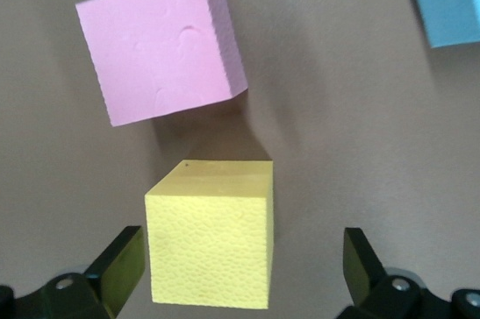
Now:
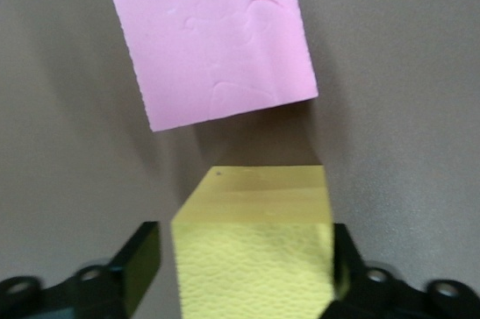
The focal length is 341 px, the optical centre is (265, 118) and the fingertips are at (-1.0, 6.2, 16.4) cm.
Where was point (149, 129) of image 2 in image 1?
[110, 124]
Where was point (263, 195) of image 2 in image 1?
[218, 179]
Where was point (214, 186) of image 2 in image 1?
[181, 173]
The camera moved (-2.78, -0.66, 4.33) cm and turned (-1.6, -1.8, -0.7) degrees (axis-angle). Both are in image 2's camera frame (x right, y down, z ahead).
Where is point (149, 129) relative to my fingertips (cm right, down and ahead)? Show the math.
In image 1: (110, 124)
Lens distortion: small, but the parallax is too slight for a reliable depth
Depth ~ 18.7 cm
Right of the camera = (x - centre x) * depth / focal length = (149 - 265) * 18.7 / 341 = -6.4 cm
Down from the camera = (y - centre y) * depth / focal length = (129 - 118) * 18.7 / 341 = 0.6 cm
From the fingertips = (right, down, depth) - fingertips = (-6.4, 0.6, 18.7) - (-1.0, 6.2, 16.4) = (-5.4, -5.6, 2.3) cm
Between the fingers? no
